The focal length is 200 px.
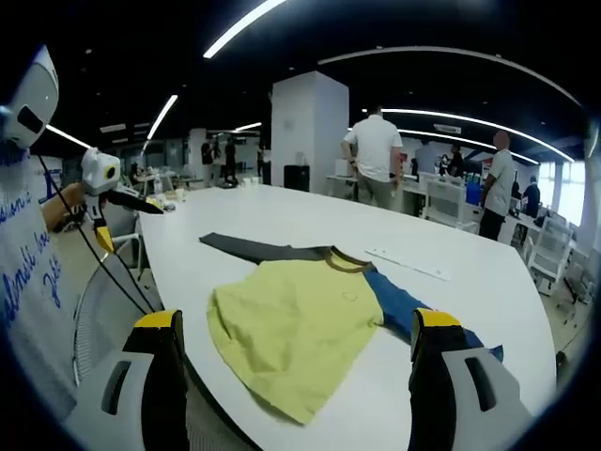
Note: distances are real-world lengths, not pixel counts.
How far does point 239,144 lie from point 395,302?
5.653m

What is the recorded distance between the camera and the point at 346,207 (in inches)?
44.30

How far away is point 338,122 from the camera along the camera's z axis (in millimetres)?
3120

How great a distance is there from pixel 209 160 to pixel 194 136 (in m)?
1.111

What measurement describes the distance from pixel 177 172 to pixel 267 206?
5.543 m

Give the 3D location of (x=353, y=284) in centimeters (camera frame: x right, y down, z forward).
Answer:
(13.5, 14.0, 45.0)

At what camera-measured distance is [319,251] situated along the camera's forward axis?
1.916 feet

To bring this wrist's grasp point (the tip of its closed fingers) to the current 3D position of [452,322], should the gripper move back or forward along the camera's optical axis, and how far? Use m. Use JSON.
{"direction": "back", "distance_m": 0.055}

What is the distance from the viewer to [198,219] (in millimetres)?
889

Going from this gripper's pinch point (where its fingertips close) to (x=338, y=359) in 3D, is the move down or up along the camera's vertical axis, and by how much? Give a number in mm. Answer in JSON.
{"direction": "down", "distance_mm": 153}

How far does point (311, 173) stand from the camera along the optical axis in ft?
9.914

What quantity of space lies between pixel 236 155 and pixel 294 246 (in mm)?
5203

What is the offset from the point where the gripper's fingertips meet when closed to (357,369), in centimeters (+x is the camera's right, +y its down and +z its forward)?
(8.1, 16.6, 11.0)

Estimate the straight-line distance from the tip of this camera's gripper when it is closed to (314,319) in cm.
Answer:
24.3

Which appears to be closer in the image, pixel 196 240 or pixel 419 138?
pixel 196 240

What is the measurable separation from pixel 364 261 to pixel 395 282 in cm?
10.9

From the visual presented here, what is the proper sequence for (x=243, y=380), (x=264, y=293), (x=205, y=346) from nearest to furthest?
(x=243, y=380) < (x=205, y=346) < (x=264, y=293)

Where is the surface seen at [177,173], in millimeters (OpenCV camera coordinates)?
(-3625, -1589, 5053)

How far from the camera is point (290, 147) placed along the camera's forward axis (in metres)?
3.158

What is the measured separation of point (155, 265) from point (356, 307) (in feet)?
1.864

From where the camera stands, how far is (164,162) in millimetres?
5001

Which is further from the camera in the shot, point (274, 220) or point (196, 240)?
point (274, 220)

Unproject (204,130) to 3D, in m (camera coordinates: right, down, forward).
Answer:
(-2.852, -2.940, 5.101)

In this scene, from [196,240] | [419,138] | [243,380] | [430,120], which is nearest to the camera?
[243,380]

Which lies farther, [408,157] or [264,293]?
[408,157]

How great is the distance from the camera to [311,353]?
0.262 meters

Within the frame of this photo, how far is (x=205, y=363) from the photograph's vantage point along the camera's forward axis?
23.7 cm
